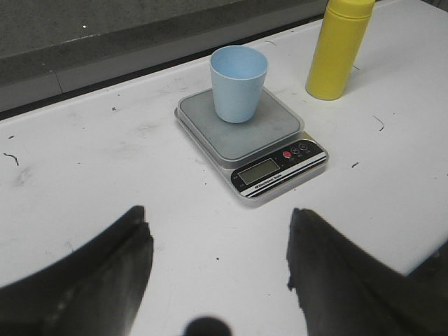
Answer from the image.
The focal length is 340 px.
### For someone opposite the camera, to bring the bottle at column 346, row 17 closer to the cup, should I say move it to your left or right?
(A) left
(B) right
(B)

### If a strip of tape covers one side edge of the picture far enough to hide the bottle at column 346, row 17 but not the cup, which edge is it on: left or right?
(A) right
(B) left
(A)

